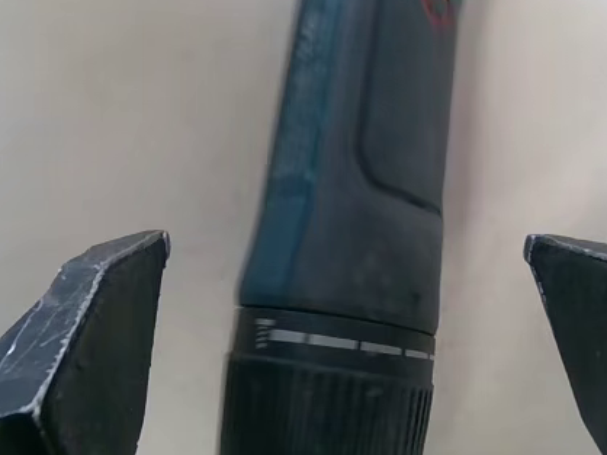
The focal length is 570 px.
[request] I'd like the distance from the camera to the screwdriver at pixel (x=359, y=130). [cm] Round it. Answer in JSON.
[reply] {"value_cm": 10}
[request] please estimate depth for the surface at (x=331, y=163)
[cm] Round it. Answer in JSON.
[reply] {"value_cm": 9}
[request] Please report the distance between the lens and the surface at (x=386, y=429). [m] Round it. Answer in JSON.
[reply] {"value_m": 0.09}
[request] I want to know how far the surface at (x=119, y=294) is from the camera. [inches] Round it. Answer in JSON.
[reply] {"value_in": 3}
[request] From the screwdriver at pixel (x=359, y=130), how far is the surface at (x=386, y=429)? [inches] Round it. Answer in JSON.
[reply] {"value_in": 2}
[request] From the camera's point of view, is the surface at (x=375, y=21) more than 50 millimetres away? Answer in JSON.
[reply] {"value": true}
